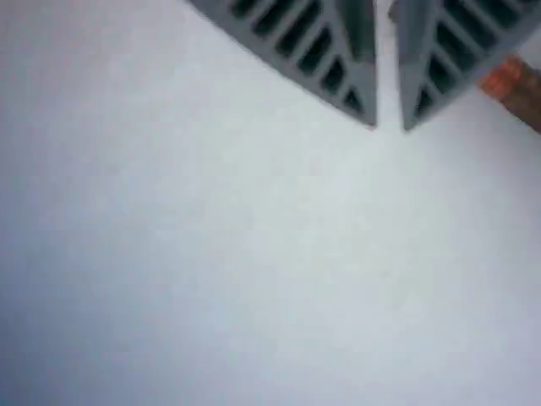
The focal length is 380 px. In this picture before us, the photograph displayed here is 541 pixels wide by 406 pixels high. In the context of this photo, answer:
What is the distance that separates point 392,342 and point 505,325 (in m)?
0.047

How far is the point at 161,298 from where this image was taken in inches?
6.47

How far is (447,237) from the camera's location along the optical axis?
16.9cm

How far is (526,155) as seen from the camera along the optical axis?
0.181 m

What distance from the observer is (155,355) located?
15.7cm

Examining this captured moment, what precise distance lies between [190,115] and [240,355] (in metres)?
0.116

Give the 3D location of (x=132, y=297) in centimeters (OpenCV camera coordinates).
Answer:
(-5.5, 4.2, 16.5)

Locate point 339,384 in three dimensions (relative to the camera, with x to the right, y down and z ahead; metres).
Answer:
(0.031, 0.073, 0.151)

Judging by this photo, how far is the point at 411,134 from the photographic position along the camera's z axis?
0.614 ft

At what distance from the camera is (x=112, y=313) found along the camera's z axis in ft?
0.534

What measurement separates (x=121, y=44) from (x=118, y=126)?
0.168ft

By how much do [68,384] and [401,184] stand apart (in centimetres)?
16.5

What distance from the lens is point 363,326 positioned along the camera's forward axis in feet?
0.520

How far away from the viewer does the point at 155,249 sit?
0.171 m

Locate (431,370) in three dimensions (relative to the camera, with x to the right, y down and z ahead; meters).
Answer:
(0.067, 0.068, 0.152)

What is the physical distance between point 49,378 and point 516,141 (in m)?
0.232

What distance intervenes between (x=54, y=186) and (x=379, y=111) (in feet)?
0.531

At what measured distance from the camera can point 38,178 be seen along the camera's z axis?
0.607 ft
